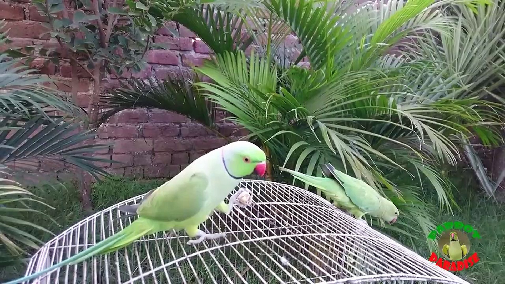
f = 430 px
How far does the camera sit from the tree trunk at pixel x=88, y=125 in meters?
The camera is 1.93 m from the tree trunk at pixel x=88, y=125.
